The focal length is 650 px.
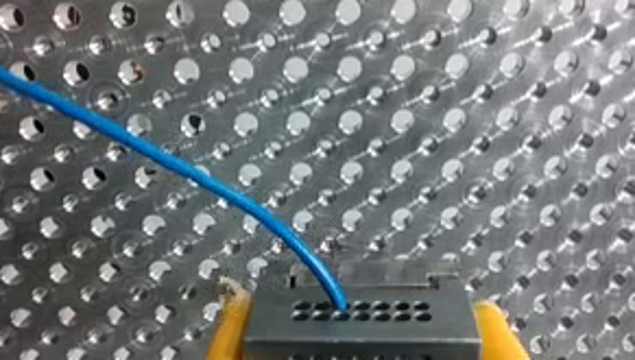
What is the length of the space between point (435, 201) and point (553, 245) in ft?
0.174

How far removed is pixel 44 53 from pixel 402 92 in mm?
132

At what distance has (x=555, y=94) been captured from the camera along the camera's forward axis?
0.246 metres

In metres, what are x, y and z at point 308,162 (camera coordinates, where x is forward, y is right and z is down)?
(0.257, -0.003, -0.007)

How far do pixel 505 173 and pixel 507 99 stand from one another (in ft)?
0.097

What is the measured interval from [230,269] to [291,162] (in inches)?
2.08

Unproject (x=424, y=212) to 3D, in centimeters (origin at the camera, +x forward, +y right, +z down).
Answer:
(26.2, 4.3, 1.3)

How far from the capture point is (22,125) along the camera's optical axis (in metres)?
0.258

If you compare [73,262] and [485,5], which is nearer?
[485,5]

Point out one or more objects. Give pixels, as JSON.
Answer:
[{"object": "thin blue cable", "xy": [108, 132]}, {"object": "grey metal connector", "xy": [363, 332]}]

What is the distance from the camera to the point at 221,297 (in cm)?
27.6

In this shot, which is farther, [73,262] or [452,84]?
[73,262]

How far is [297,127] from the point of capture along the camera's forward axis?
0.254m

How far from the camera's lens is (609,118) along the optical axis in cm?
25.0

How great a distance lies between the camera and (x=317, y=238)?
267 mm

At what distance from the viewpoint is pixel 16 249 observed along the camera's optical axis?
10.73 inches

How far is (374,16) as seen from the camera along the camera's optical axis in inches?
9.47
